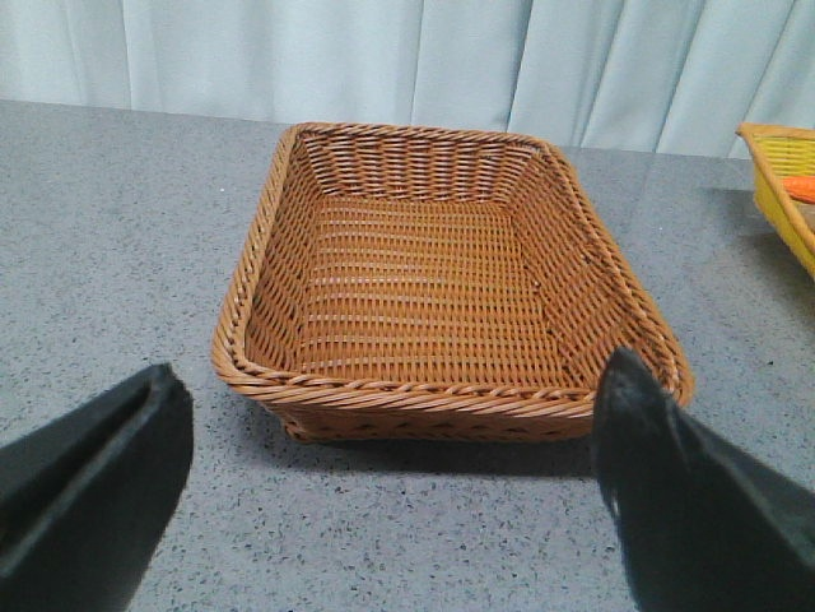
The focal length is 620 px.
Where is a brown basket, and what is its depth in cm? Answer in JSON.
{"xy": [434, 286], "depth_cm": 45.9}
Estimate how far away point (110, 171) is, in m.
0.58
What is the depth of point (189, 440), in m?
0.10
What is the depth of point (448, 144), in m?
0.56
